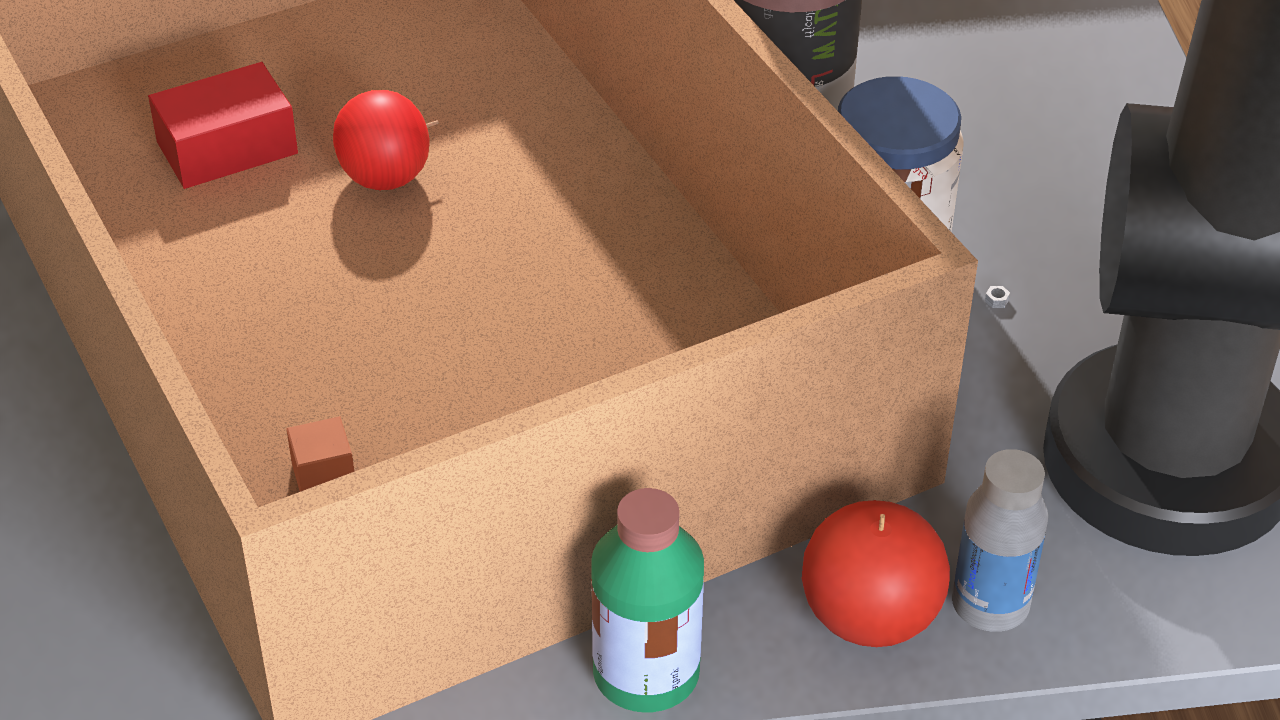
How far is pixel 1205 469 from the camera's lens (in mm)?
1224

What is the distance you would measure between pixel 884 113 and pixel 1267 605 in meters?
0.36

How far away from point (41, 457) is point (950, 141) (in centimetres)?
55.4

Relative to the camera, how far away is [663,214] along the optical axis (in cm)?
142.7

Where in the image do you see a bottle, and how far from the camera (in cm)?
[1001, 543], 114.5 cm

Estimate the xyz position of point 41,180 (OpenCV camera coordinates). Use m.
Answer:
(-0.326, -0.098, 1.226)

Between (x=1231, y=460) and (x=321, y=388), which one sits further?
(x=321, y=388)

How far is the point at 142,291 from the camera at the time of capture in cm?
137.3

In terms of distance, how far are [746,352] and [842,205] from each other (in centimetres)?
16.6

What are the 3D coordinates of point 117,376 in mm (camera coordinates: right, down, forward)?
(-282, 9, 1214)

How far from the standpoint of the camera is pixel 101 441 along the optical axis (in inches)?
50.75

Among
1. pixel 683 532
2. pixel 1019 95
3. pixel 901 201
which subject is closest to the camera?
pixel 683 532

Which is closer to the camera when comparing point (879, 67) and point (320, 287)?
point (320, 287)

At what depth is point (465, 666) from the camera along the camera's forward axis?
1.16 m

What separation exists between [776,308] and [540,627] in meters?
0.29

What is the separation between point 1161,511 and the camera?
3.973 ft

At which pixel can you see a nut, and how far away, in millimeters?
(999,293), 1377 millimeters

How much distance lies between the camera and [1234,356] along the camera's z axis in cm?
116.3

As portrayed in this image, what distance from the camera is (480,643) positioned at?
1.16 metres
